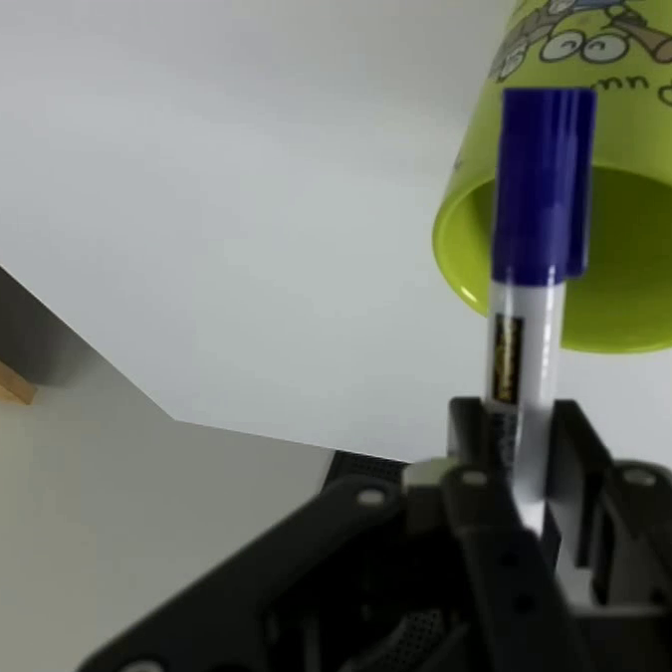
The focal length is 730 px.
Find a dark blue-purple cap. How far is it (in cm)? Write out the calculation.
Pixel: (549, 115)
Edge pixels: (537, 285), (548, 89)
Size in the image = √((548 − 537)² + (285 − 89)²) = 196 px
Real size ≈ 3.7 cm
Depth = focal length × real size ÷ size in the image = 730 × 3.7 ÷ 196 = 13.8 cm
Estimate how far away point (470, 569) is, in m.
0.097
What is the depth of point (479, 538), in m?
0.103
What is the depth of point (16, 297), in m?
1.300
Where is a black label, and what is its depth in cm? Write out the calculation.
Pixel: (505, 384)
Edge pixels: (503, 403), (508, 316)
Size in the image = √((508 − 503)² + (403 − 316)²) = 87 px
Real size ≈ 1.9 cm
Depth = focal length × real size ÷ size in the image = 730 × 1.9 ÷ 87 = 15.9 cm
